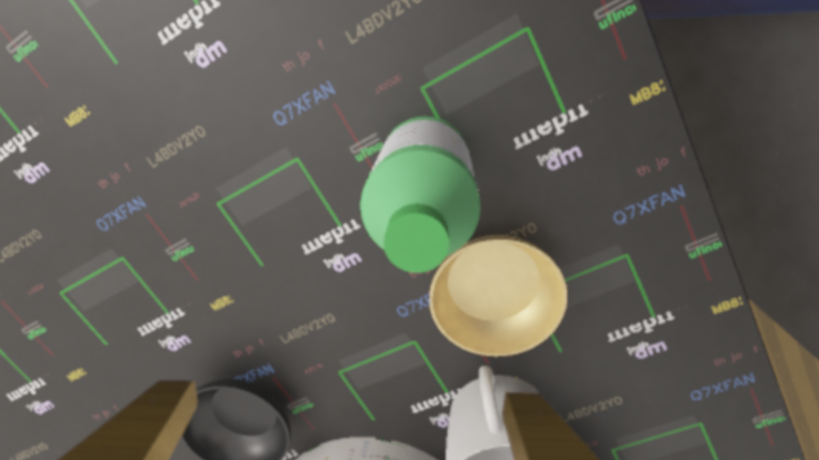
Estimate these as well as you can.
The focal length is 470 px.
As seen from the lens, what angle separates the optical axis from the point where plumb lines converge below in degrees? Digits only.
24

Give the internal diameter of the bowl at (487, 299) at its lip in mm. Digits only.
97

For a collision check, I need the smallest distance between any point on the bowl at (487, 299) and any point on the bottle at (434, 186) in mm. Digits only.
31

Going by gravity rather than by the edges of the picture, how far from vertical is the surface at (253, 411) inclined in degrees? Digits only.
90

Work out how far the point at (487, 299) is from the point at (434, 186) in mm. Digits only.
180

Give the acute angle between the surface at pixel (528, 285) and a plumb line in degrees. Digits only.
90

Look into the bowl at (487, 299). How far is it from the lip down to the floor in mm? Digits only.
27

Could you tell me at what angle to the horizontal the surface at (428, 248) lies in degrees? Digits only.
0

